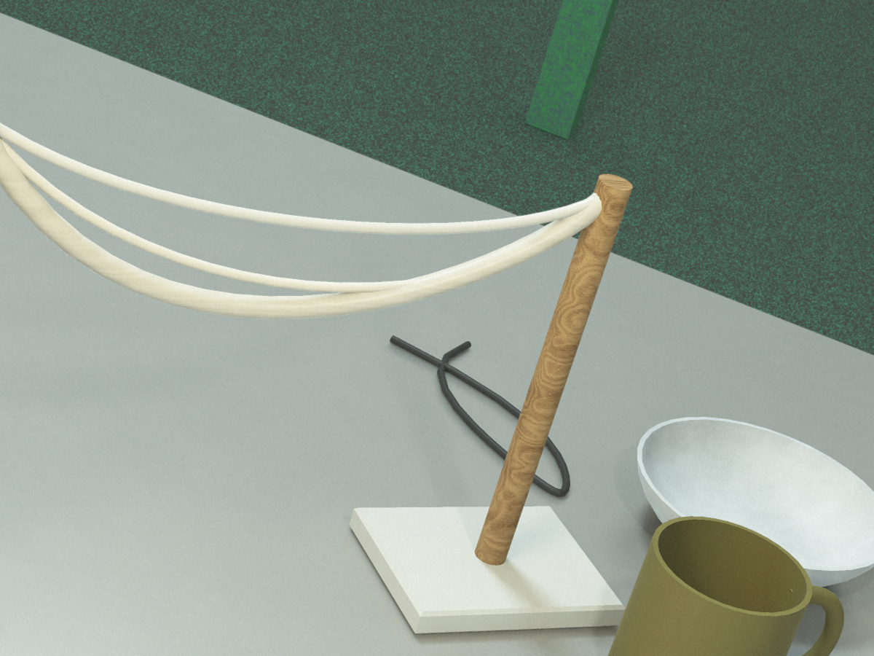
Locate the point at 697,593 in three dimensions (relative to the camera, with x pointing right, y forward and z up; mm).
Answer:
(131, 1045, -134)

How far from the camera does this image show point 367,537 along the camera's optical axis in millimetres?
1158

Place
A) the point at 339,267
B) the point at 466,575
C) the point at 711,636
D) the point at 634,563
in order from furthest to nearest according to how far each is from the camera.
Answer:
the point at 339,267 → the point at 634,563 → the point at 466,575 → the point at 711,636

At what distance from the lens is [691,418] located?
52.14 inches

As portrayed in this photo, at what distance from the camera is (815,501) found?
1.321 metres

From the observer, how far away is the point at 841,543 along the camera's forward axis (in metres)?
1.290

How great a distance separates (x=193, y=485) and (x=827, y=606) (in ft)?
1.178

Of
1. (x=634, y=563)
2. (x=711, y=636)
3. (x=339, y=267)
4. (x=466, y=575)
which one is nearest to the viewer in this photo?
(x=711, y=636)

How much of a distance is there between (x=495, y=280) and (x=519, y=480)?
413mm

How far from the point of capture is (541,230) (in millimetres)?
1060

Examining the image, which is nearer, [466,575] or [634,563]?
[466,575]

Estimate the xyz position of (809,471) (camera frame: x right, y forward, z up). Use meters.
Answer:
(0.239, 1.331, -0.092)

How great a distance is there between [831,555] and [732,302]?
36.5 centimetres

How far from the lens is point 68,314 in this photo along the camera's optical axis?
1311 millimetres

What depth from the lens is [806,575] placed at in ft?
3.576

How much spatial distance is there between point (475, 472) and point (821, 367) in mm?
385

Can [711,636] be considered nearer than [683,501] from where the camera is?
Yes

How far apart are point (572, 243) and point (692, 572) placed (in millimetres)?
538

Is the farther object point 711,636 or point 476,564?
point 476,564

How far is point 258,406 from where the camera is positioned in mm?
1274

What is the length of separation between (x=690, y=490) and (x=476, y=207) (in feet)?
1.331

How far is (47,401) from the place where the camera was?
1.212 m

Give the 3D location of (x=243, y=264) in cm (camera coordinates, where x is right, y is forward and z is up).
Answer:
(-13.4, 144.0, 4.4)
